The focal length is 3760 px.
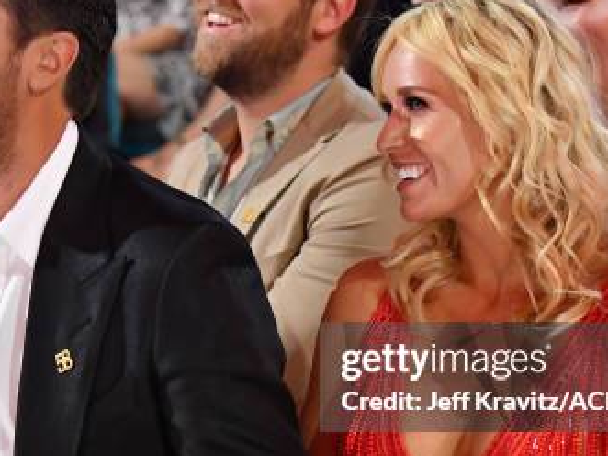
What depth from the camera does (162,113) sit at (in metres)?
9.69

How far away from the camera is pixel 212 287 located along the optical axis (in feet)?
15.5

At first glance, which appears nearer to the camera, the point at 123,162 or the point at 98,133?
the point at 123,162

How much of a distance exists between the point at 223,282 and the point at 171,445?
0.71 feet

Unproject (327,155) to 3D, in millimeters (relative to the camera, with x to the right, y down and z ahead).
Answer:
(39, -120, 6199)

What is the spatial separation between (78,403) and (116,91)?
4323mm

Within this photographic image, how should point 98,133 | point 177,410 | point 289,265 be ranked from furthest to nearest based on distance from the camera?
point 98,133 → point 289,265 → point 177,410

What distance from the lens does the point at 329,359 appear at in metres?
5.23

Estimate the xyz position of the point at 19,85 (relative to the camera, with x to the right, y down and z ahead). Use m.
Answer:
(-0.37, -0.19, 4.94)

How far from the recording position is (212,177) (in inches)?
263

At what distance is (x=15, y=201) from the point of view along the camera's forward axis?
4.94 metres

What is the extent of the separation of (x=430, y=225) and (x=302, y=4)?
4.95 ft

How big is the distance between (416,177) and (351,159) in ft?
2.94

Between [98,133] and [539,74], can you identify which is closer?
[539,74]

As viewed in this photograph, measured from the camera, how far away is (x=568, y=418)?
4.95m

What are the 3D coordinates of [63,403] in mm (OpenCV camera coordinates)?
(-298, 217, 4649)

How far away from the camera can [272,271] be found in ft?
19.9

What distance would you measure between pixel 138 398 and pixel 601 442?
64 cm

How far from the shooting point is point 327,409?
17.0 feet

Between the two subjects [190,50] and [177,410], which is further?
[190,50]

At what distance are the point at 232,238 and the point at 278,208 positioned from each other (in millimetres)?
1351

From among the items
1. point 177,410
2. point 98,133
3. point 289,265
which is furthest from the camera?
point 98,133

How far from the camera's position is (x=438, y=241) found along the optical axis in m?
5.29
